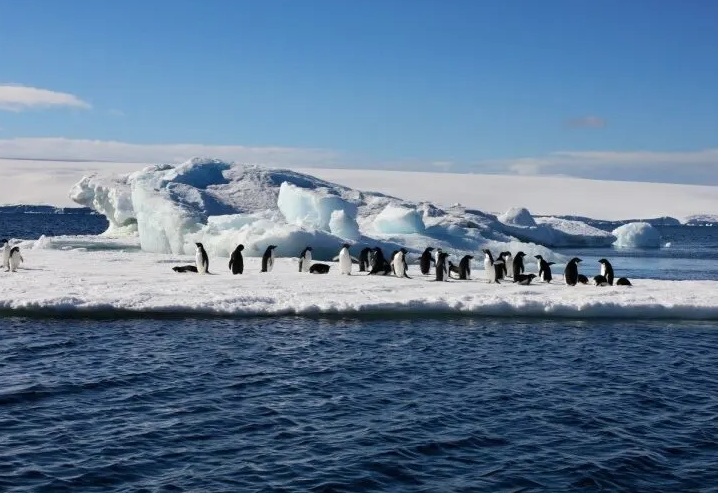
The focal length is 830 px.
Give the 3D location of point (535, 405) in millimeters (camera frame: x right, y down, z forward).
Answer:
(2036, 1834, 9607)

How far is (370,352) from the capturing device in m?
12.5

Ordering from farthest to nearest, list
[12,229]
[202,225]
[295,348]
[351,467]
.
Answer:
[12,229], [202,225], [295,348], [351,467]

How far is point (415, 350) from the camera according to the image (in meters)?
12.7

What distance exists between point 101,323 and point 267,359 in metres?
4.26

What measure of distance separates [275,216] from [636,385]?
79.2 ft

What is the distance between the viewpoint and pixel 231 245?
28651mm

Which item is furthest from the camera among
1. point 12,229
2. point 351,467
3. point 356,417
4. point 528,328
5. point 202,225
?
point 12,229

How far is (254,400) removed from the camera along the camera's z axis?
9.60 metres

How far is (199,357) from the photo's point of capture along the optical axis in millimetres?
11836

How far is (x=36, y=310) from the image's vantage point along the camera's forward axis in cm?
1521

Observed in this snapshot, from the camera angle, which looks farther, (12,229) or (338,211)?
(12,229)

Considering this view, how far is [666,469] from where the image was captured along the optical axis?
7.56 meters

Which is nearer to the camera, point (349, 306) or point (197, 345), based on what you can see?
point (197, 345)

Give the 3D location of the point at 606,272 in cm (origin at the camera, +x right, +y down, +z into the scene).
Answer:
(617, 65, 2076)

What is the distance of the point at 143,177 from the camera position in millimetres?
42449

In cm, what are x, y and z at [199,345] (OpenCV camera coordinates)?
(-244, 151, 1272)

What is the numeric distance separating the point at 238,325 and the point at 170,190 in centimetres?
2585

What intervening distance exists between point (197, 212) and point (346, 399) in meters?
26.0

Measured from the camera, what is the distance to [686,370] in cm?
1162

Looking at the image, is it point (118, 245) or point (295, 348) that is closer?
point (295, 348)

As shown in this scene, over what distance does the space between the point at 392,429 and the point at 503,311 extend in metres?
7.85

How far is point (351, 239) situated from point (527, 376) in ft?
64.6
